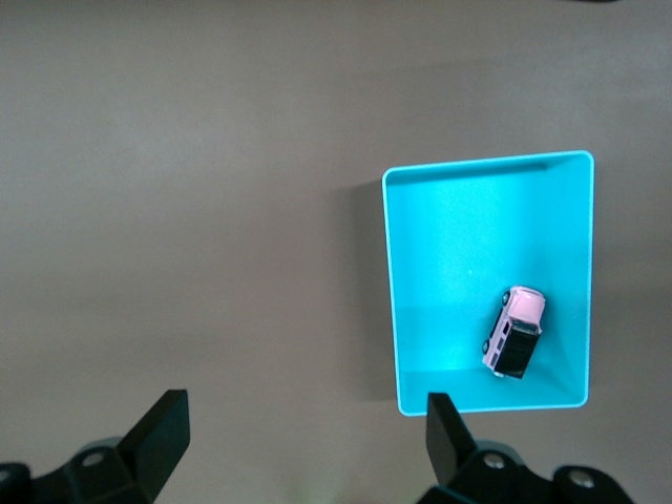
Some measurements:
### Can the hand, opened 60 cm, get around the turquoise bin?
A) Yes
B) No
A) Yes

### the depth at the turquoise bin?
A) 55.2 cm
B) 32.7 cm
A) 55.2 cm

